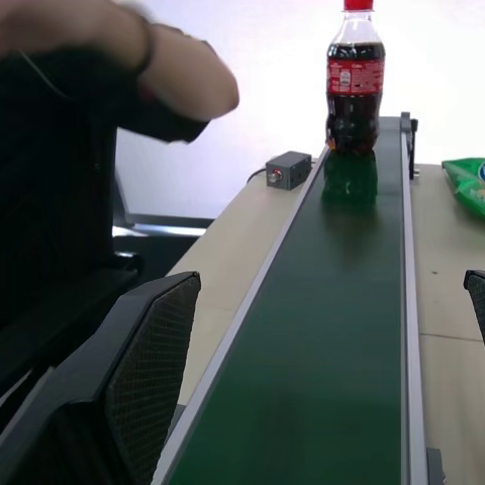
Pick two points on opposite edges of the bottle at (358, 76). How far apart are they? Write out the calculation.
True size ≈ 5.9 cm
Endpoints: (327, 76), (383, 77)
Size in the image = √((383 - 327)² + (77 - 76)²) = 56 px
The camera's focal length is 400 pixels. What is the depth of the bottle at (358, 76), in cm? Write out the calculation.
Depth = focal length · true size / size in the image = 400 · 5.9 / 56 = 42.1 cm
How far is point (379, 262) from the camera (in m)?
0.26
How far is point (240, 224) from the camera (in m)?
0.48
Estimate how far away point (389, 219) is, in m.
0.31
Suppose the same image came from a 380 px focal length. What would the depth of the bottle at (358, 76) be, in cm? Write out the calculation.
Depth = focal length · true size / size in the image = 380 · 5.9 / 56 = 40.0 cm
